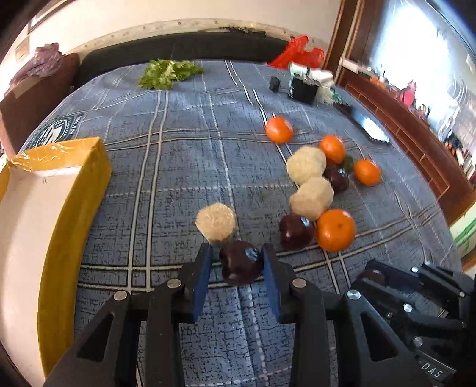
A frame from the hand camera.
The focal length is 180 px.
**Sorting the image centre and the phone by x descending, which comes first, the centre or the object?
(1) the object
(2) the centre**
1

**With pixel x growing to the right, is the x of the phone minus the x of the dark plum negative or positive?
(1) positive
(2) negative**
1

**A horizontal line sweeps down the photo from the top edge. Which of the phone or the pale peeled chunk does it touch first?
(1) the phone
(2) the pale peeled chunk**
1

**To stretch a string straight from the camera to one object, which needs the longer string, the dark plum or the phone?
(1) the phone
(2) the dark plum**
1

